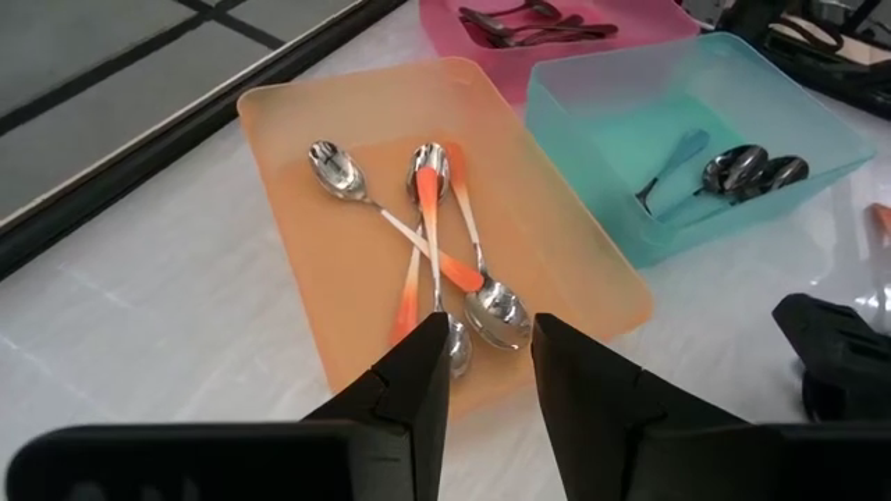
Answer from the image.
Operator: in gripper frame, up/down to the orange tray at (382, 110)?
Robot: Up: 0.041 m.
Operator: Fingertips to the thin spoon at (338, 174), what's the distance?
Robot: Approximately 0.259 m.
Operator: Lateral offset direction of the orange tray at (382, 110) relative to the TCP: left or right?
Robot: Left.
